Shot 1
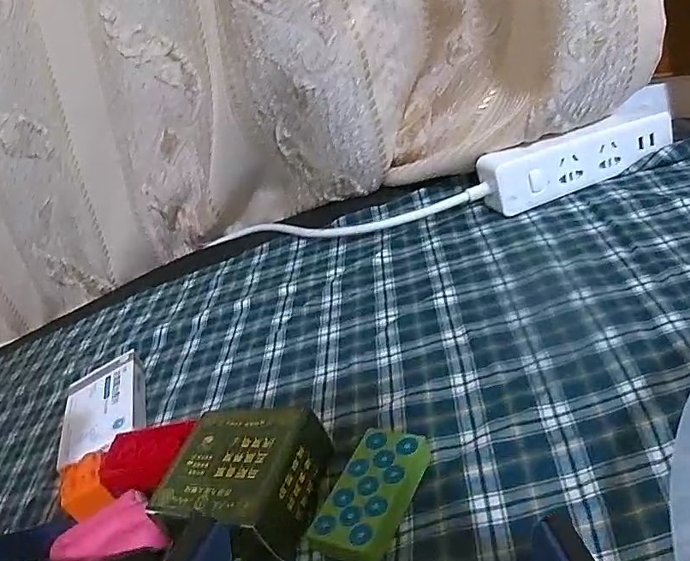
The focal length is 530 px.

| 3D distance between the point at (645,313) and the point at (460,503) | 14.6 cm |
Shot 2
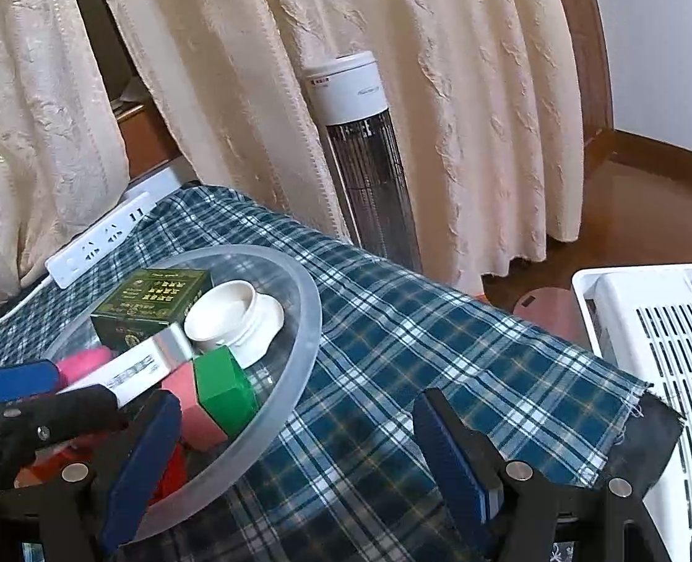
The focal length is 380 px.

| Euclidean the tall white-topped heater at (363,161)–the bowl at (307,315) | 47.1 cm |
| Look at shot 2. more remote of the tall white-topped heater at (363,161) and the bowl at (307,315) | the tall white-topped heater |
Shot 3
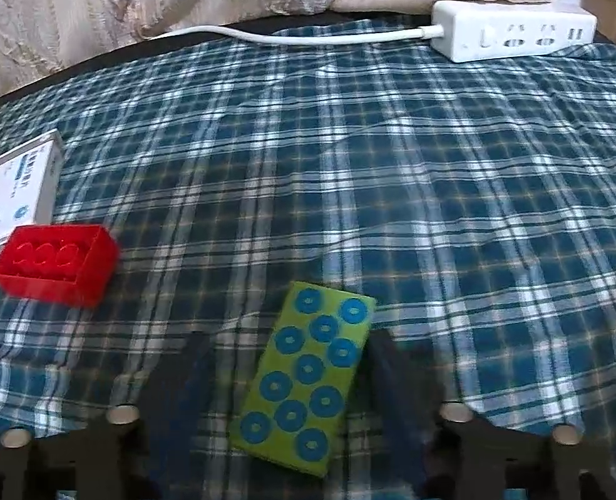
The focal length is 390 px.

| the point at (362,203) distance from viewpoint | 17.3 cm |
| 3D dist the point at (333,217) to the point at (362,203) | 1.6 cm |
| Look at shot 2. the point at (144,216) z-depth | 47.8 cm |
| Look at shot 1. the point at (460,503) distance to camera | 19.4 cm |
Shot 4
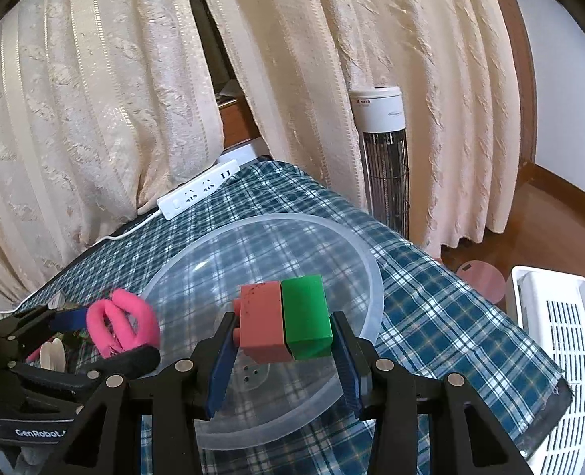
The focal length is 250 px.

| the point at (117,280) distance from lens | 32.6 cm |
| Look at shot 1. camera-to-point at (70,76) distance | 44.0 cm |
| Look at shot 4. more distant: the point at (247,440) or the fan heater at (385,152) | the fan heater at (385,152) |
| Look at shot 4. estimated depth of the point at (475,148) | 76.3 cm |
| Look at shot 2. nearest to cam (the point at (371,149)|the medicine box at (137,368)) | the medicine box at (137,368) |
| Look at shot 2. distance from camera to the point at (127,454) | 7.3 cm |
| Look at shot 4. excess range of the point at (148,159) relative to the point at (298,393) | 33.2 cm |
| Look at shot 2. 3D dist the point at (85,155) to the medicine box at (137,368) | 37.1 cm |
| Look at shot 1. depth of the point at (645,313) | 24.7 cm |
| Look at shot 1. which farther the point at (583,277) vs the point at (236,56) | the point at (236,56) |
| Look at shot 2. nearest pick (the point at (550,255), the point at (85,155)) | the point at (85,155) |
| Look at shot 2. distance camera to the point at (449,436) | 8.8 cm |
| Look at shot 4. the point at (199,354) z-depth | 7.9 cm |
